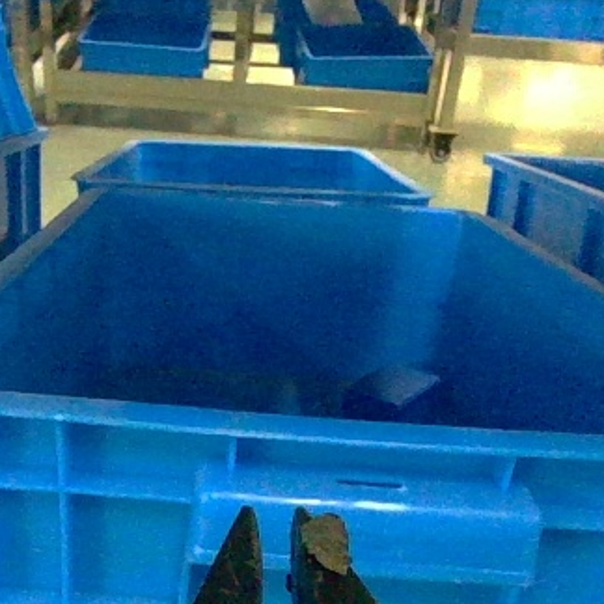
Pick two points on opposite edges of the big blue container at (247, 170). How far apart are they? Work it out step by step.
Real size ≈ 31.7 cm
Edges: (92, 165), (403, 176)
Apparent size = √((403 - 92)² + (176 - 165)²) = 311 px
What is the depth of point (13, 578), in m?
0.251
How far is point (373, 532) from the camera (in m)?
0.219
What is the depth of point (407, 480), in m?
0.225
